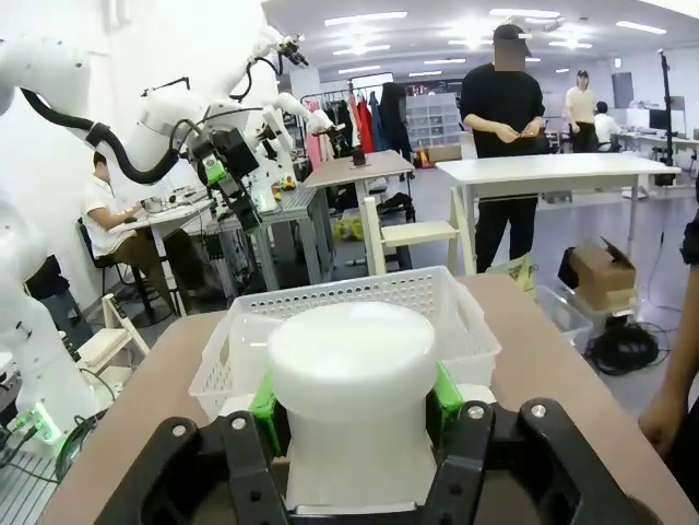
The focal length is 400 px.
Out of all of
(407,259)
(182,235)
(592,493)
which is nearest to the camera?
(592,493)

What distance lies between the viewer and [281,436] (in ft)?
0.385

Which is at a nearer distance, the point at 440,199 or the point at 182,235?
the point at 182,235

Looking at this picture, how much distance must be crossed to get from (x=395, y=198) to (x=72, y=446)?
411.3 centimetres

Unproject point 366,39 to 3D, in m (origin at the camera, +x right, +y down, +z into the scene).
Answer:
(0.231, -3.339, 5.027)

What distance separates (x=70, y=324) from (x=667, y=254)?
4.786 m

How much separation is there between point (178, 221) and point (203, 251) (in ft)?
2.315

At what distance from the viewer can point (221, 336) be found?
0.436 meters

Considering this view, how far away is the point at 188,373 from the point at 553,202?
4327mm

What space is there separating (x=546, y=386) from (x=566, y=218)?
372.7 cm

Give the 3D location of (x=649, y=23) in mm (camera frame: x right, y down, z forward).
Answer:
(4107, -3409, 3451)

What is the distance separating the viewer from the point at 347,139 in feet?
11.052

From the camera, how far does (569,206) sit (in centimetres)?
388.9

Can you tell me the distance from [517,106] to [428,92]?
162.94 inches

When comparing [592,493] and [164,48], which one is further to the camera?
[164,48]

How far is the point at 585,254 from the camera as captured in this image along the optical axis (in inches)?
72.06

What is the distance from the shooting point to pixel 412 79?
17.536 feet

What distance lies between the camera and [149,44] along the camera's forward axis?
346.6 centimetres

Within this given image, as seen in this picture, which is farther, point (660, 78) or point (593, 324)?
point (660, 78)

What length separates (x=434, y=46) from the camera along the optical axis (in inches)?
200.45

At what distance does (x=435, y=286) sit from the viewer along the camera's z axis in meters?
0.514

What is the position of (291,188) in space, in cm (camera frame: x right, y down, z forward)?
(-44.3, -62.2, 289.2)

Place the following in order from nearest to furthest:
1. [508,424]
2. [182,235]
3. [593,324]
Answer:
[508,424] < [593,324] < [182,235]
